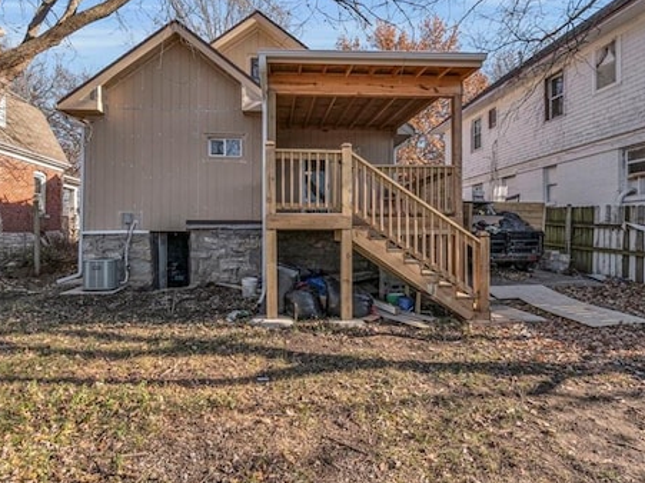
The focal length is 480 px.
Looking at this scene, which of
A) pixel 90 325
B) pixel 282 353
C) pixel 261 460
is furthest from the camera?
pixel 90 325

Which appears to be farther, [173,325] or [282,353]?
[173,325]

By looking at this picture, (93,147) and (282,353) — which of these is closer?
(282,353)

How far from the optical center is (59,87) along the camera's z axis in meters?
26.4

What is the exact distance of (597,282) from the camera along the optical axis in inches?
393

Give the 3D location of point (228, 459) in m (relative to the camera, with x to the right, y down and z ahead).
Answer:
(-0.62, 1.42, 3.23)

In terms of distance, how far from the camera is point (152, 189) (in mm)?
9992

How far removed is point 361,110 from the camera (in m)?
9.48

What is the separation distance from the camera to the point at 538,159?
14776 millimetres

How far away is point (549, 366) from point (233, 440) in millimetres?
3426

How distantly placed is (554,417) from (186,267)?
8.15 meters

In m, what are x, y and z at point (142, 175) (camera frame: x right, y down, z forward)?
(-3.73, -1.39, 9.96)

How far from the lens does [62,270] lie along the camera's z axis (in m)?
11.6

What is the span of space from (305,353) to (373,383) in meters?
1.11

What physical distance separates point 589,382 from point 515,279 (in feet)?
19.7

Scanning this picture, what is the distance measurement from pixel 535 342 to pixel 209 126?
7.41 m

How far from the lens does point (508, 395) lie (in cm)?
434

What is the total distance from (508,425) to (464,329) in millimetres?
2770

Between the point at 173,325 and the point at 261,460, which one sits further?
the point at 173,325

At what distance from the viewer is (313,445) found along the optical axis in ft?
11.3

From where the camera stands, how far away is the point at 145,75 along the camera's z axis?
989cm

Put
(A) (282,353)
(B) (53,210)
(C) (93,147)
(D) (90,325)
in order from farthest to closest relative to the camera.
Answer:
(B) (53,210) > (C) (93,147) > (D) (90,325) > (A) (282,353)

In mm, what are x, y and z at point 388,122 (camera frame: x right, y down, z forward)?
(1441, -2622, 10456)
